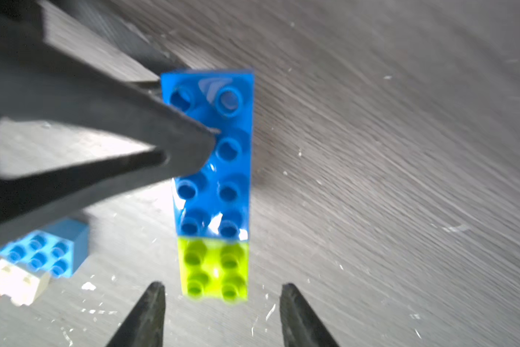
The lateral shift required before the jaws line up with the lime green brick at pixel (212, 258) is 0.6 inches to the left.
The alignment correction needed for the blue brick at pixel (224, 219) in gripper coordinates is 0.4 inches to the left and 0.9 inches up.
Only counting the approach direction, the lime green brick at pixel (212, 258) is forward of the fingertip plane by 0.6 inches.
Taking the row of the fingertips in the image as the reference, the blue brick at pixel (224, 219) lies above it.
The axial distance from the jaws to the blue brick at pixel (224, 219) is 0.6 inches.
